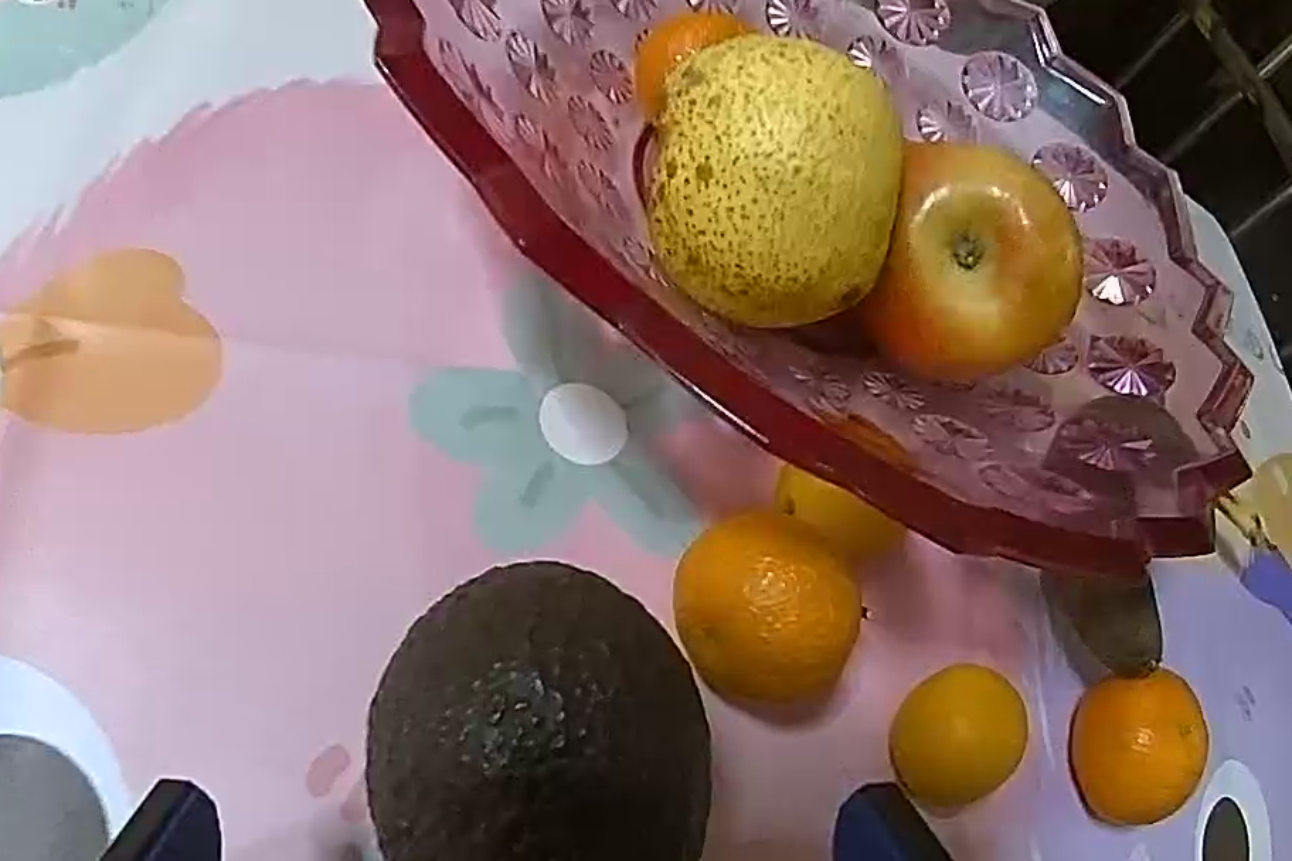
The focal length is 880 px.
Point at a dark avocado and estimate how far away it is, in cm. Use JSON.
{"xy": [533, 735], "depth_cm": 11.8}
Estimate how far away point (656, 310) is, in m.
0.131
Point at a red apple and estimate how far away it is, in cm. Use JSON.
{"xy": [982, 275], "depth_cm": 18.8}
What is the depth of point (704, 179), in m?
0.176
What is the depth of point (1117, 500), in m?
0.163
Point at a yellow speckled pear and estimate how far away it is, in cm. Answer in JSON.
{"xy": [777, 140], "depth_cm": 16.7}
